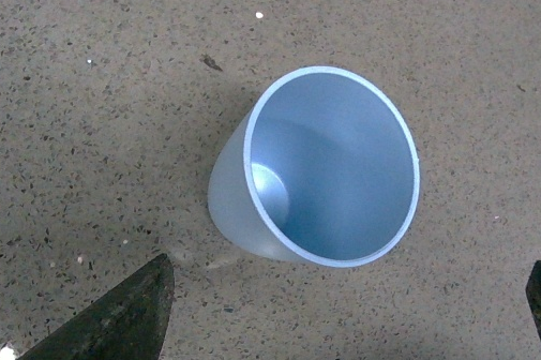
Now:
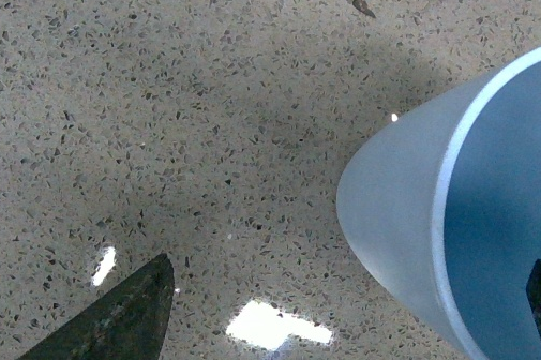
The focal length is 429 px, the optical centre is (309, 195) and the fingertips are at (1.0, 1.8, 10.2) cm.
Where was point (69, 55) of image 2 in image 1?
out of view
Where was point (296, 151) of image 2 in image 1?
[172, 171]
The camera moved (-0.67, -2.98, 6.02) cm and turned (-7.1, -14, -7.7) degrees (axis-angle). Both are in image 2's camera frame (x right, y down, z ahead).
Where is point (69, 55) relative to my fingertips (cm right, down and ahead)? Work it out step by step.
Match in image 1: out of view, so can't triangulate
Estimated depth ≈ 15.6 cm
Right of the camera = (x - centre x) * depth / focal length = (69 - 309) * 15.6 / 429 = -8.7 cm
Down from the camera = (y - centre y) * depth / focal length = (55 - 195) * 15.6 / 429 = -5.1 cm
Offset = (right, down, depth) - fingertips = (-8.7, -5.1, 15.6) - (1.0, 1.8, 10.2) = (-9.7, -6.9, 5.4) cm
Is that point where the fingertips would close? no
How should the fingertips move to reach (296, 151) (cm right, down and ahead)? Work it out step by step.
Match in image 1: (172, 171)
Lens distortion: small
Corrected for the turn = (172, 171) rotated by (7.1, 14, 7.7) degrees = (287, 108)
Parallax in y = 108 - 151 = -43 px
Pixels from centre = 108 - 195 = -87 px
Depth = (focal length * move down - pixels from centre * move ahead) / parallax = (429 * (-2.98) - (-87) * 6.02) / (-43) = (-1278.42 - (-523.74)) / (-43) = -754.68 / (-43) = 17.6 cm
Right of the camera = (x - centre x) * depth / focal length = (296 - 309) * 17.6 / 429 = -0.5 cm
Down from the camera = (y - centre y) * depth / focal length = (151 - 195) * 17.6 / 429 = -1.8 cm
Offset = (right, down, depth) - fingertips = (-0.5, -1.8, 17.6) - (1.0, 1.8, 10.2) = (-1.5, -3.6, 7.4) cm
Is that point where the fingertips would close? no
